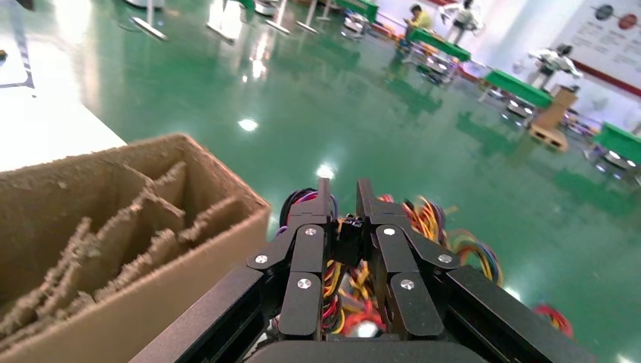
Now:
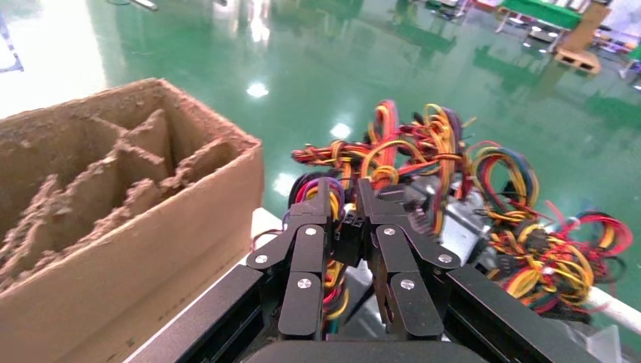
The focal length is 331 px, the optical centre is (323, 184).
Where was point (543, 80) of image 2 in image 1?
[517, 150]
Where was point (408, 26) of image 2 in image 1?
[399, 84]
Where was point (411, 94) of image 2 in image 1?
[397, 149]
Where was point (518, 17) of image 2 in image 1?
[498, 91]
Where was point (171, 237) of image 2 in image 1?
[185, 287]
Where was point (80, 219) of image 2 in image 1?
[105, 262]
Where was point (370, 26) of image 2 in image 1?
[363, 79]
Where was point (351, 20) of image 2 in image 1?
[347, 72]
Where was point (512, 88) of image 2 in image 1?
[489, 154]
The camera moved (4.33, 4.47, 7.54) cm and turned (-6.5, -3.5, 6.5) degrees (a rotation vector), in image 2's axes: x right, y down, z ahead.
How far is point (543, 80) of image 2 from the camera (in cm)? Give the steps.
In image 1: (517, 150)
Lens distortion: small
Corrected for the turn = (517, 150) rotated by (6.5, 3.5, -6.5) degrees = (542, 85)
Disparity in y = 85 - 80 = 5 px, too small to triangulate
Estimated depth ~ 412.2 cm
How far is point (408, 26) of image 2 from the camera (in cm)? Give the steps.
In image 1: (399, 84)
Lens distortion: small
Corrected for the turn = (399, 84) rotated by (6.5, 3.5, -6.5) degrees = (410, 30)
Disparity in y = 30 - 26 = 4 px, too small to triangulate
Estimated depth ~ 468.5 cm
